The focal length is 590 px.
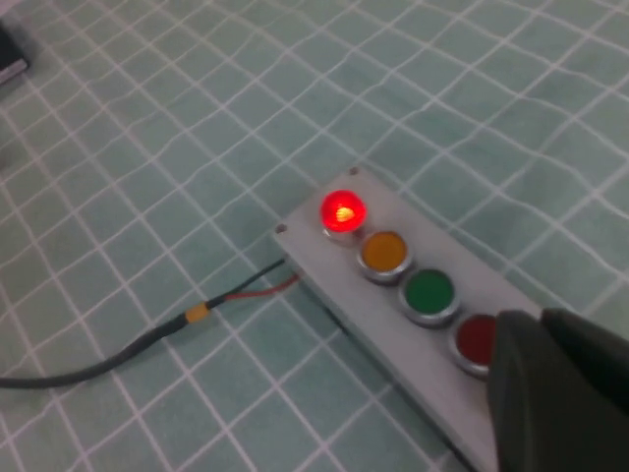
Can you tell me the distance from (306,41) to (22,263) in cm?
29.8

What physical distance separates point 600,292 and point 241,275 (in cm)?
22.1

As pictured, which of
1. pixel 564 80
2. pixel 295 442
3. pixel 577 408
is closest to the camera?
pixel 577 408

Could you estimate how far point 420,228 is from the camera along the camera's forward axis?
0.321 meters

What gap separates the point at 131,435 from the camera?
0.370 m

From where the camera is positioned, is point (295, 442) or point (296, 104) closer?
point (295, 442)

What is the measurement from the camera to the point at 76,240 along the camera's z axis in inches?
18.15

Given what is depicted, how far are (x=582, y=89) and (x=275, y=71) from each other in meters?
0.243

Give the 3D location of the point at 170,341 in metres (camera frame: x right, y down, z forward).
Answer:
(-0.091, 0.067, 0.399)

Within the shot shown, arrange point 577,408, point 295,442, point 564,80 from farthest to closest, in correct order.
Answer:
point 564,80 > point 295,442 > point 577,408

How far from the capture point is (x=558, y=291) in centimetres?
33.6

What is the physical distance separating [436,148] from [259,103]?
15.9 centimetres

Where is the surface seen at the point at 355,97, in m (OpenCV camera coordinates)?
(0.039, -0.115, 0.472)

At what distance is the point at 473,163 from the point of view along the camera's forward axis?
0.407 metres

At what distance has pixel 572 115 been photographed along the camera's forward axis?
0.406 meters

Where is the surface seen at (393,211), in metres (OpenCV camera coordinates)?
(0.048, -0.017, 0.331)

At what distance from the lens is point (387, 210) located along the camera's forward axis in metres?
0.332

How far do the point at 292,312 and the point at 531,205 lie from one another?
0.545ft

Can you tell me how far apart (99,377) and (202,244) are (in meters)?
0.114

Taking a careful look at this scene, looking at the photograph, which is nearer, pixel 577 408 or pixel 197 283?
pixel 577 408

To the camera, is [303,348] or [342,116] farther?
[342,116]

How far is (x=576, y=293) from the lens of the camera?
0.334m

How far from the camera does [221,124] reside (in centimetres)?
49.6
